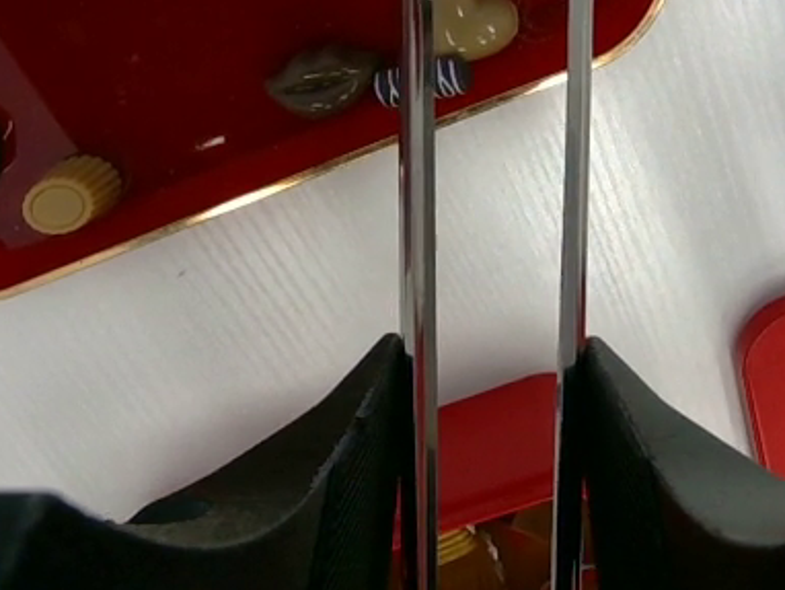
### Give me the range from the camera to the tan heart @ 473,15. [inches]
Roughly 8.5 inches.

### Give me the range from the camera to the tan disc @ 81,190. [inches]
Roughly 8.9 inches.

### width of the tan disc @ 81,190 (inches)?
About 0.7 inches across.

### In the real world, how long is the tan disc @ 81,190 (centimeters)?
close to 2.7 centimeters

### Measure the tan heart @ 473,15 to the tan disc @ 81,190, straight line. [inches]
Looks like 4.7 inches.

